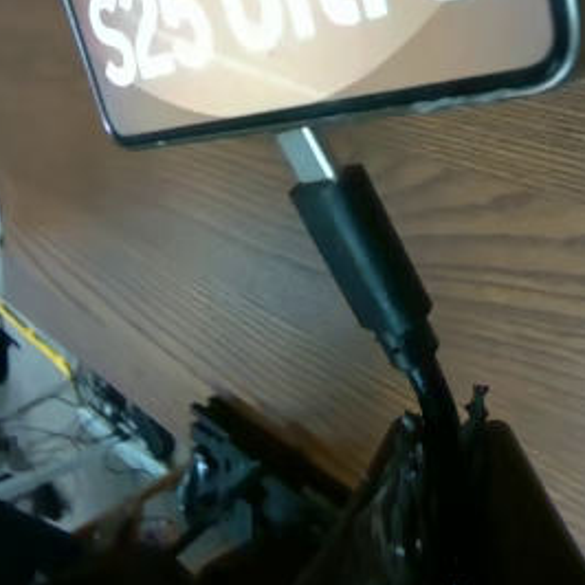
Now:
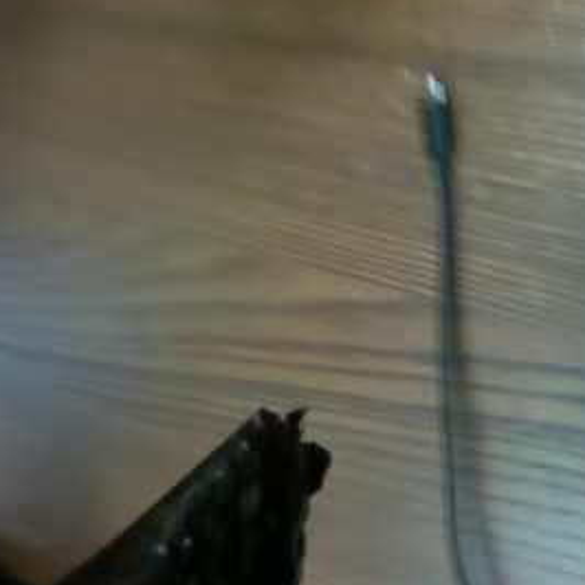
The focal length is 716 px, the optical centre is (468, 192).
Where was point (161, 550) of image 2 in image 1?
on the gripper
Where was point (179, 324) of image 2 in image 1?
[458, 254]
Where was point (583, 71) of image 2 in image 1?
out of view
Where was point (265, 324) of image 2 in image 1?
[538, 257]
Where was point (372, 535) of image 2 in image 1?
out of view
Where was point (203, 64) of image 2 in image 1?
hidden
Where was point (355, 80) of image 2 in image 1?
out of view
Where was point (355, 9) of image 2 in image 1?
out of view
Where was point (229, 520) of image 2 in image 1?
on the gripper
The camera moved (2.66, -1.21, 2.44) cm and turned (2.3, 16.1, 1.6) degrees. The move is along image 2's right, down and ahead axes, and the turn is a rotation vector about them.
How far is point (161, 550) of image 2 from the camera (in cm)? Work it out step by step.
Match in image 1: it moves with the camera, so can't triangulate
Depth by eye: about 6.0 cm
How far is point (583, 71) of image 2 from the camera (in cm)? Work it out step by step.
Match in image 1: out of view, so can't triangulate
Depth by eye: about 23.7 cm
